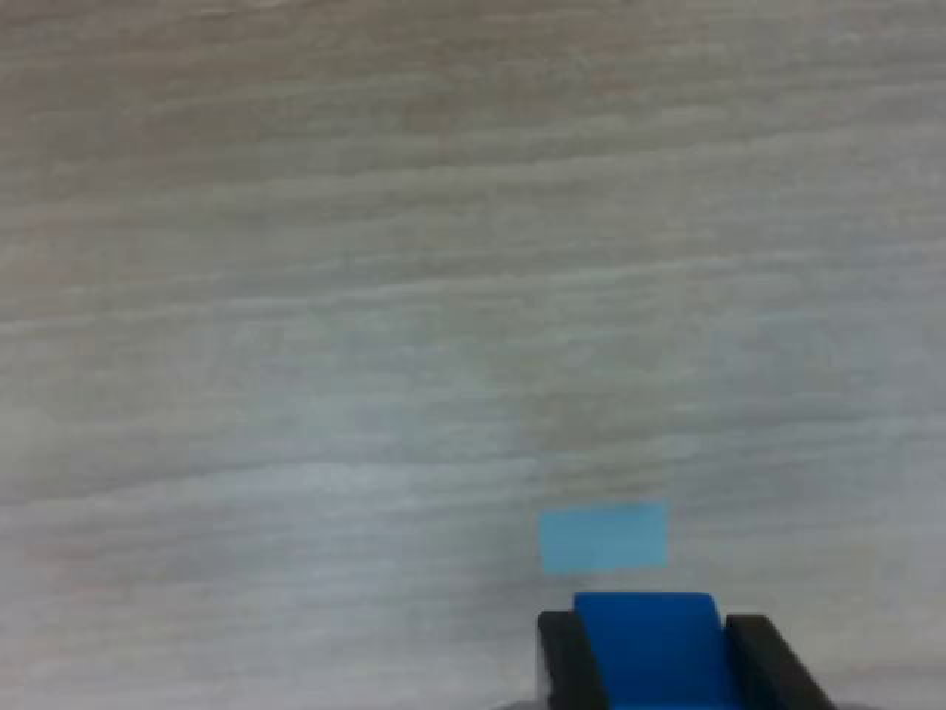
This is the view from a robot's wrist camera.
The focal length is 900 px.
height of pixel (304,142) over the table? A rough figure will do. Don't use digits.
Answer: zero millimetres
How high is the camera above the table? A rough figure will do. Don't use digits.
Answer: one hundred forty-five millimetres
